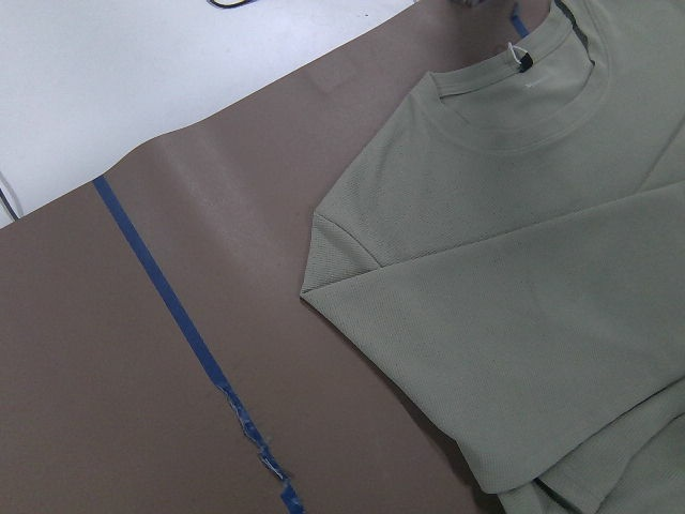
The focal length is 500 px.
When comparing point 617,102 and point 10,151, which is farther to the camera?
point 10,151

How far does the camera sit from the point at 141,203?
1.328ft

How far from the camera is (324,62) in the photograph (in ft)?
1.481

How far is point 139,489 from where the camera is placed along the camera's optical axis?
1.145ft

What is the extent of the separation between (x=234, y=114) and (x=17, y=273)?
0.215 meters

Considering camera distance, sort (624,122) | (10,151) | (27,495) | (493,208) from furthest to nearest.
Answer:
(10,151) → (624,122) → (493,208) → (27,495)

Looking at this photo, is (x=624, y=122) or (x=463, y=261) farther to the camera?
(x=624, y=122)

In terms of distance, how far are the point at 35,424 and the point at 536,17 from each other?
0.552 meters

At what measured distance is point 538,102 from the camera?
1.485ft

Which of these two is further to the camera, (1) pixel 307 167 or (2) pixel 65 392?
(1) pixel 307 167

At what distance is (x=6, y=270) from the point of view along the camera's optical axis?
15.15 inches

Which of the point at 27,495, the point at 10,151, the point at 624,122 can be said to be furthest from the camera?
the point at 10,151

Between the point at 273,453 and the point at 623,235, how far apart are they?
33.5cm

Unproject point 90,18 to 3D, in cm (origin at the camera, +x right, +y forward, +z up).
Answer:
(-29.1, 57.0, 27.8)

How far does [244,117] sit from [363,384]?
0.247 m

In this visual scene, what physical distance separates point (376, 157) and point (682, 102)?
0.297 meters

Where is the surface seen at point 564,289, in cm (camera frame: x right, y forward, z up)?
(18.0, 40.5, -2.4)

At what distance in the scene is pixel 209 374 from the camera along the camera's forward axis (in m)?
0.372

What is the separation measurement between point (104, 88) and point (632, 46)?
21.42 inches

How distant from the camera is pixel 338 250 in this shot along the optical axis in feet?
1.324

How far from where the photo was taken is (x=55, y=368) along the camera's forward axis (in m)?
0.368

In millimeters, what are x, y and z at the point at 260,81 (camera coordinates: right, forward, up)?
(-92, 559, 200)

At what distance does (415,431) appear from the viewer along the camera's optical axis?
0.371 metres
